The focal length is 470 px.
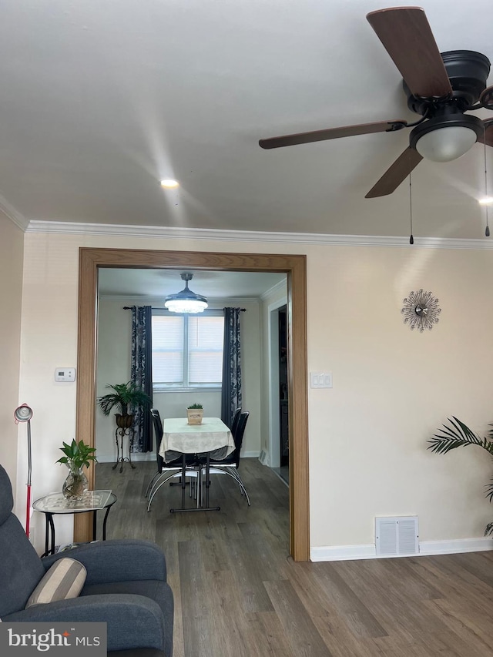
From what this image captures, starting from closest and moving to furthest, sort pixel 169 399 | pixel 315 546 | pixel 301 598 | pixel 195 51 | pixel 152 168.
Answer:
pixel 195 51 < pixel 152 168 < pixel 301 598 < pixel 315 546 < pixel 169 399

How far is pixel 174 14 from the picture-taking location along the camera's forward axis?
1339mm

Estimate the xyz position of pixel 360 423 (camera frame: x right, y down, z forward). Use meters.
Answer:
(0.90, 0.74, 3.66)

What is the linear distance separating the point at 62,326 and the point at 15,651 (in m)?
2.16

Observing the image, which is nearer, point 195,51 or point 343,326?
point 195,51

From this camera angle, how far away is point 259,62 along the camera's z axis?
5.11ft

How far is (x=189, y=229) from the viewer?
3.52 m

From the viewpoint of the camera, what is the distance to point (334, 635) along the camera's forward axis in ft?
8.36

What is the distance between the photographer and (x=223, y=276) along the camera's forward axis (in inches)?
223

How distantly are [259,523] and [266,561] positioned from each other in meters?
0.84

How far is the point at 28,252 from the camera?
333cm

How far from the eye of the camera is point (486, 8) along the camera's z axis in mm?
1326

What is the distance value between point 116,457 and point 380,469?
463 centimetres

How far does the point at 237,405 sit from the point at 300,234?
4179mm

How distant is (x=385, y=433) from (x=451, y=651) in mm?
1530

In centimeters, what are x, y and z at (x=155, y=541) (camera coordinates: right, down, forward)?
(-76, 179, 393)

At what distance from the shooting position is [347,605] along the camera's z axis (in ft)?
9.45

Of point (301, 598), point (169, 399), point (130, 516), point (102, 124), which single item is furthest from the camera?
point (169, 399)

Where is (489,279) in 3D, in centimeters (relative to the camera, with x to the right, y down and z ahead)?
(204, -41, 393)

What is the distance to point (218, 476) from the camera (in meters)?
6.34

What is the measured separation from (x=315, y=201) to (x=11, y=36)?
1.89 metres
